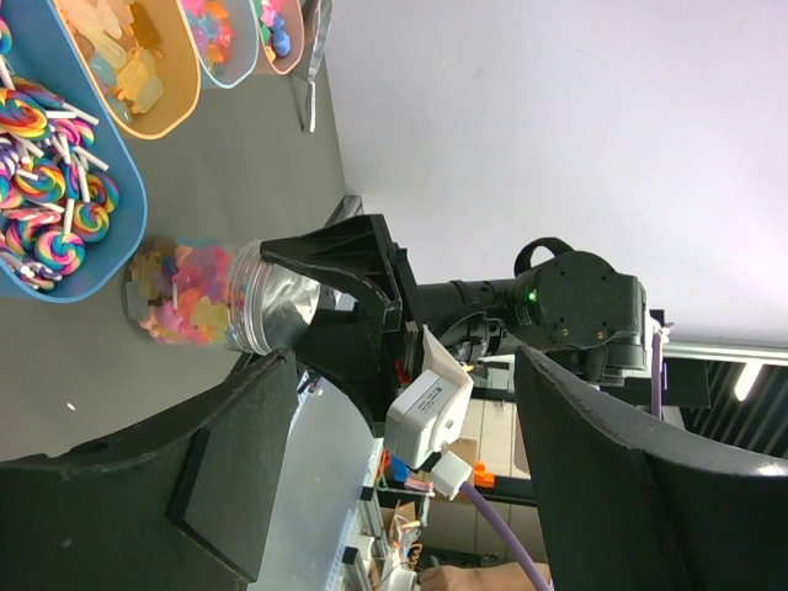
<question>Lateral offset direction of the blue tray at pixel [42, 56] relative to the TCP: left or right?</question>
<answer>left</answer>
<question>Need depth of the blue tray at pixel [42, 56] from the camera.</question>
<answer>0.248 metres</answer>
